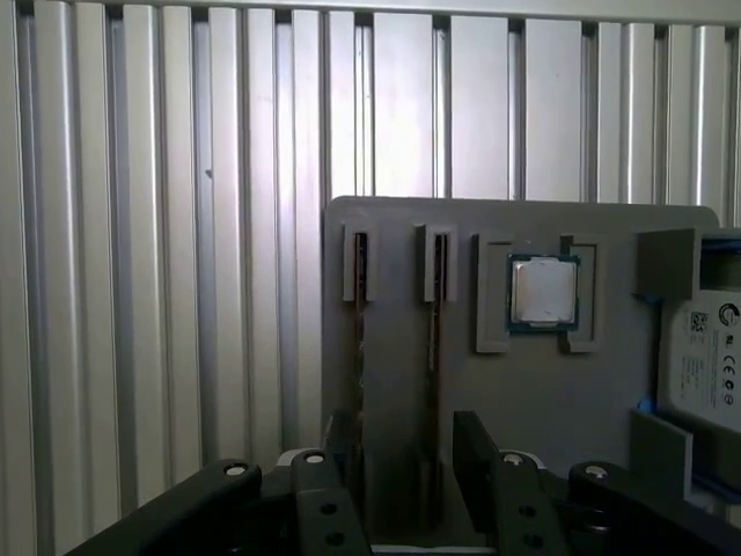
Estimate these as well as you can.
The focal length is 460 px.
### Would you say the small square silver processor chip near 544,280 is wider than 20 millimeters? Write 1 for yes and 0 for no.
1

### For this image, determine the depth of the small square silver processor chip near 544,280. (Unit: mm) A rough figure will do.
218

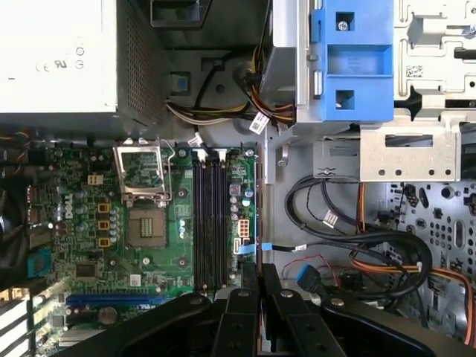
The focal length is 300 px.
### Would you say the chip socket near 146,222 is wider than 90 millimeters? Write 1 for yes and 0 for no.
0

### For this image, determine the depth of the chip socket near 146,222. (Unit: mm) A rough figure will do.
317

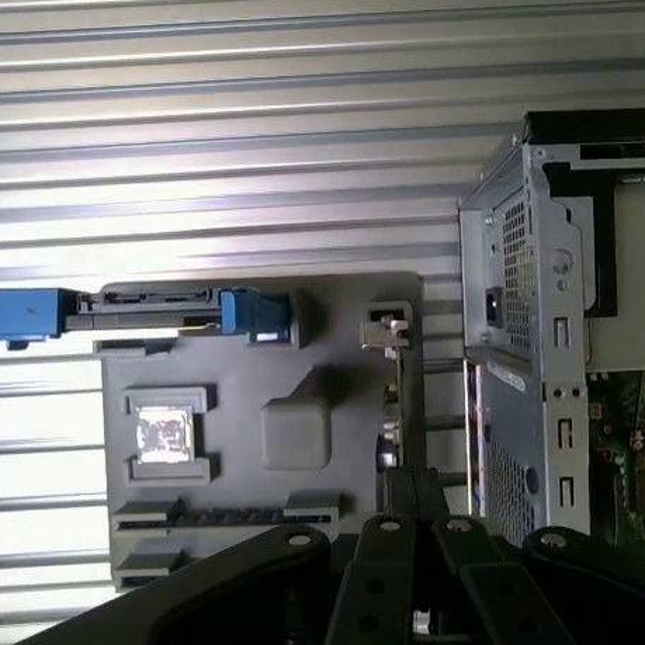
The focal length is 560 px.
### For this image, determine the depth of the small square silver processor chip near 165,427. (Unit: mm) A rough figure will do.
360

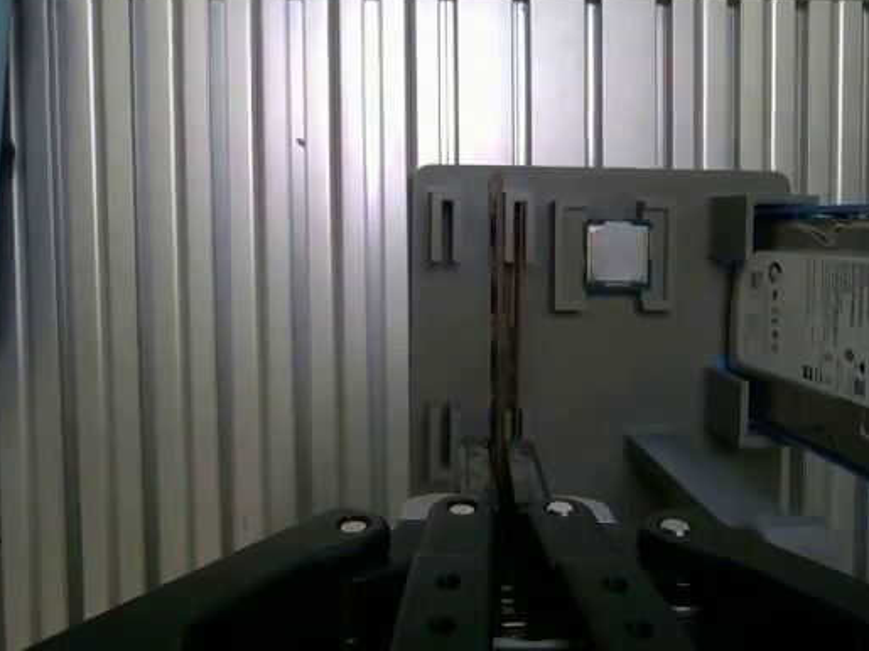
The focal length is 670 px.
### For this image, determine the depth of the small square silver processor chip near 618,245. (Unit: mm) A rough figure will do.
342

